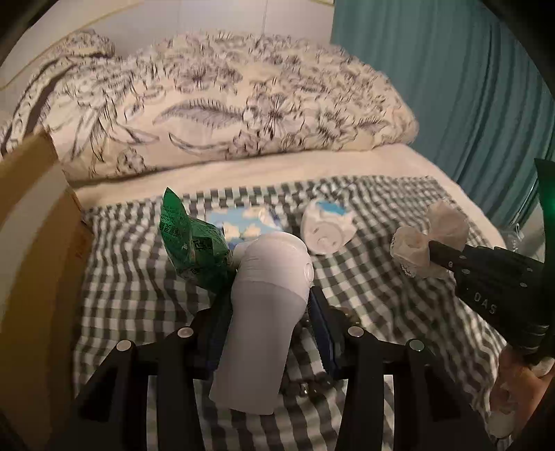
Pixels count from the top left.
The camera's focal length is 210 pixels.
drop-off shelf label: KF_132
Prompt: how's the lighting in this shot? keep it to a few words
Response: soft indoor light, fairly even

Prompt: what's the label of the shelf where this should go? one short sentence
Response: it should go on the shelf labelled KF_132.

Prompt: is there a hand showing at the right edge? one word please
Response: yes

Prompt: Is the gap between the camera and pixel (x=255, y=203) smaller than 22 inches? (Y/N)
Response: Y

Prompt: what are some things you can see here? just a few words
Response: checked cloth, white bottle, floral cushioning, curtain, black grippers

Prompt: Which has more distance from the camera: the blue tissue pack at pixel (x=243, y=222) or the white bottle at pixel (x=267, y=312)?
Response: The blue tissue pack is further.

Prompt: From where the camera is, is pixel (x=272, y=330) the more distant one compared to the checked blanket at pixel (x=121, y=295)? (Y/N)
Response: N

